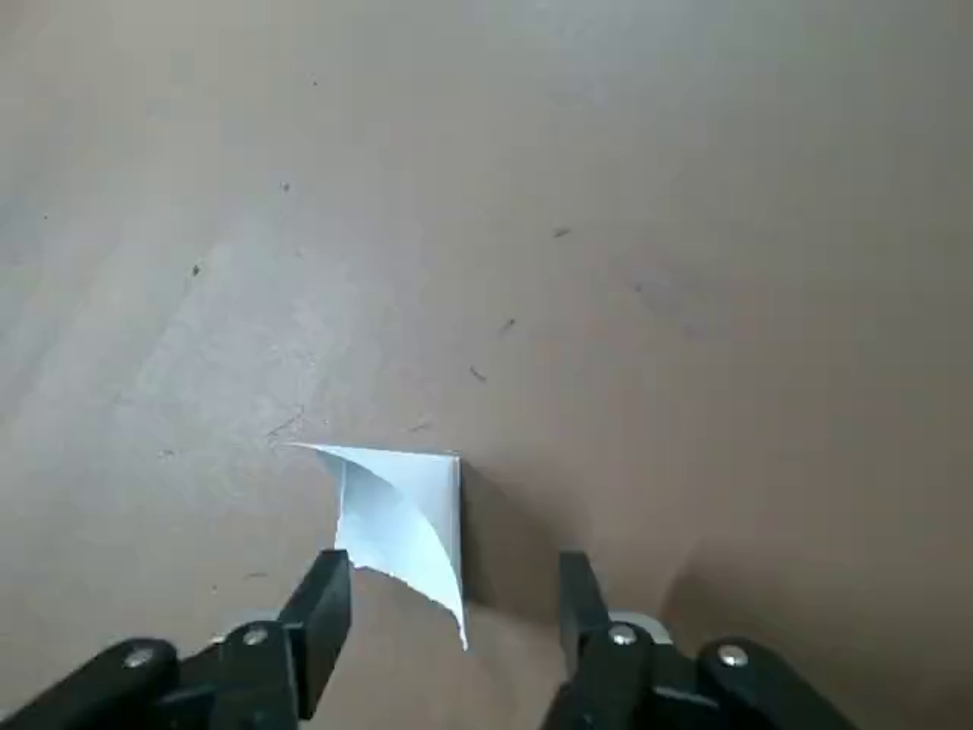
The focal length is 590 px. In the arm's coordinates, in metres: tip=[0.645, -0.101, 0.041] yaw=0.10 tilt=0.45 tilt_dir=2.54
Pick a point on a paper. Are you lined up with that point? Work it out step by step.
Paper: at (423, 548)
Going straight down, the gripper lands at: (499, 556)
Gap right in the picture ≈ -0.023 m
Gap up in the picture ≈ 0.002 m
Picture right, in the arm's axes = (cos(yaw), sin(yaw)) = (cos(0.10), sin(0.10)) = (0.995, 0.100)
Picture up, in the arm's axes = (-sin(yaw), cos(yaw)) = (-0.100, 0.995)
Move = gap right × picture right + gap up × picture up = -0.023 × (0.995, 0.100) + 0.002 × (-0.100, 0.995) = (-0.023, 0.000) m
Goal = tip + move = (0.645, -0.101) + (-0.023, 0.000) = (0.622, -0.101) m
Length of the move = √((-0.023)² + 0.000²) = 0.023 m
Lined up (within 0.02 m)? 0.023 ≥ 0.02, so no
